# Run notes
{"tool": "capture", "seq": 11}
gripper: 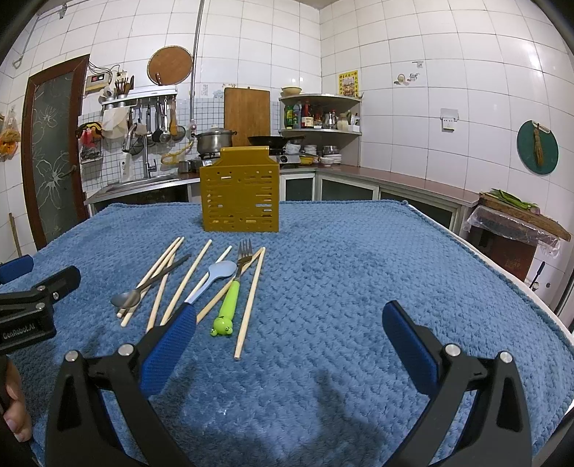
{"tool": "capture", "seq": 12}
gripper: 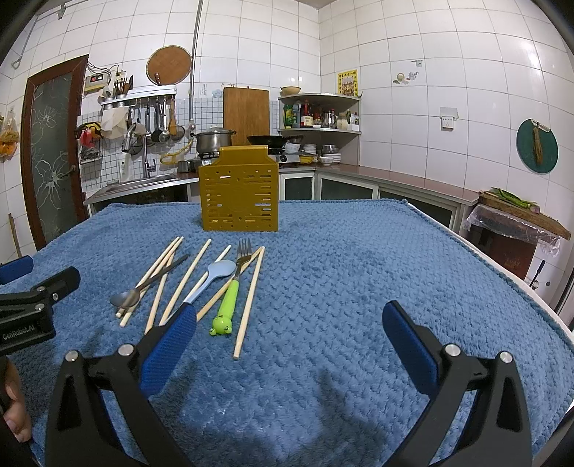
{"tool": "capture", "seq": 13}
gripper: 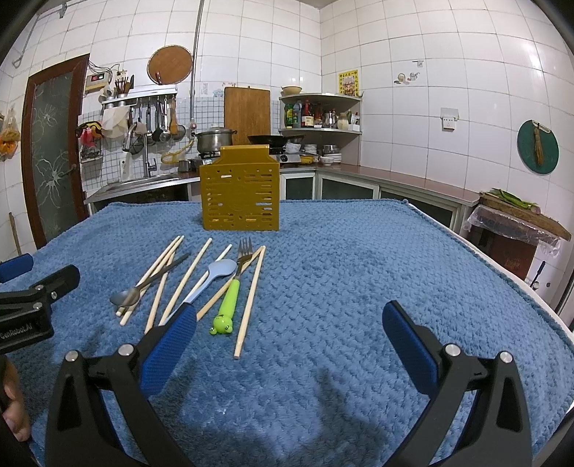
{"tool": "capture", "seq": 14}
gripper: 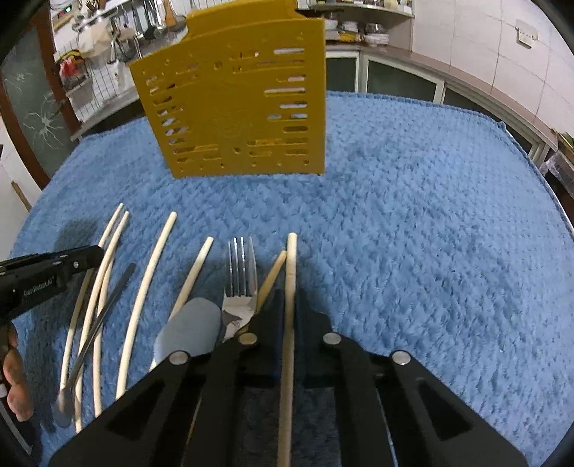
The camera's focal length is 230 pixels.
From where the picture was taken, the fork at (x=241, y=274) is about 13 centimeters away.
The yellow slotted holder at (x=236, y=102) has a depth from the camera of 14 centimeters.
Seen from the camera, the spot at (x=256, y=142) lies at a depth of 17 centimeters.
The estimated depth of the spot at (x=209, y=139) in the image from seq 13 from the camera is 129 centimeters.
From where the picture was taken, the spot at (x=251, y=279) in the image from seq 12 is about 28 centimeters away.
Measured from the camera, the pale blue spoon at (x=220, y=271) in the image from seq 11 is 29 centimeters away.
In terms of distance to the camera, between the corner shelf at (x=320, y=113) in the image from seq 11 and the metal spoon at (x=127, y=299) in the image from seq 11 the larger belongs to the corner shelf.
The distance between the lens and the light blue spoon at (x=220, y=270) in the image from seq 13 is 29 centimeters.
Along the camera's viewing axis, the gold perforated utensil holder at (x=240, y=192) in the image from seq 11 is 41 centimeters out.
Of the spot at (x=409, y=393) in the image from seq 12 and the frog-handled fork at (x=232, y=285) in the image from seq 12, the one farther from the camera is the frog-handled fork at (x=232, y=285) in the image from seq 12.
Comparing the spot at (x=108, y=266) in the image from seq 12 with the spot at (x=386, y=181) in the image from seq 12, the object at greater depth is the spot at (x=386, y=181) in the image from seq 12.
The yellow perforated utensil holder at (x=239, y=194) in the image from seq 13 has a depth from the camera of 41 centimeters.
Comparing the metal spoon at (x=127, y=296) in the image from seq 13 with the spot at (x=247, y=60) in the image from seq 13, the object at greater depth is the spot at (x=247, y=60) in the image from seq 13.
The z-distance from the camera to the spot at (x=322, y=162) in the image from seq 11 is 190 centimeters.
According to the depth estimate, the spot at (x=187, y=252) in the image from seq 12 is 35 centimeters from the camera.
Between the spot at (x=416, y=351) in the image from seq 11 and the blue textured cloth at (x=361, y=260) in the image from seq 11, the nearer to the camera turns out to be the spot at (x=416, y=351) in the image from seq 11.
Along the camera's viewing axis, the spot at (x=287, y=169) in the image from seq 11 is 148 centimeters out.
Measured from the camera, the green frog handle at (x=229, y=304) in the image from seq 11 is 22 centimeters away.
